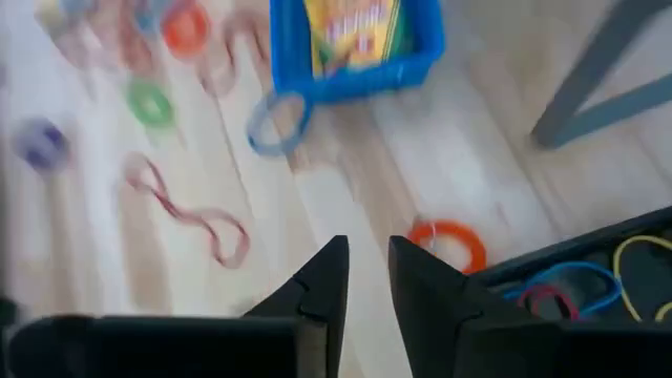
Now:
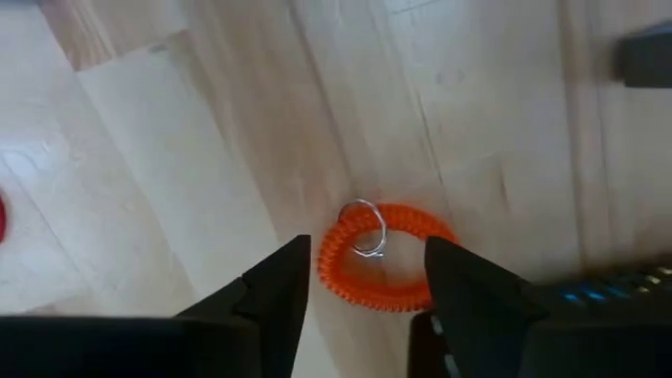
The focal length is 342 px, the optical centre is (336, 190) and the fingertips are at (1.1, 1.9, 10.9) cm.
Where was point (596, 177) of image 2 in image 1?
[556, 204]
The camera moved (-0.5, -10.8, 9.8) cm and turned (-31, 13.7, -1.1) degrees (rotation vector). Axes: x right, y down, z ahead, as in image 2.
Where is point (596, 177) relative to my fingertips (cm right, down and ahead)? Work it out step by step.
Match in image 1: (556, 204)
Lens distortion: small
With the camera's turn undone = (556, 204) rotated by (31, -13.7, 1.1) degrees = (473, 17)
Parallax in y = 17 - 177 = -160 px
Pixels from centre = 17 - 190 = -173 px
Depth = (focal length * move down - pixels from centre * move ahead) / parallax = (342 * (-10.8) - (-173) * 9.8) / (-160) = (-3693.6 - (-1695.4)) / (-160) = -1998.2 / (-160) = 12.5 cm
Right of the camera ~ 9.7 cm
Down from the camera ~ -0.5 cm
From the fingertips = (right, down, depth) - fingertips = (9.7, -0.5, 12.5) - (1.1, 1.9, 10.9) = (8.6, -2.4, 1.6) cm
Would the fingertips close on that exact spot? no
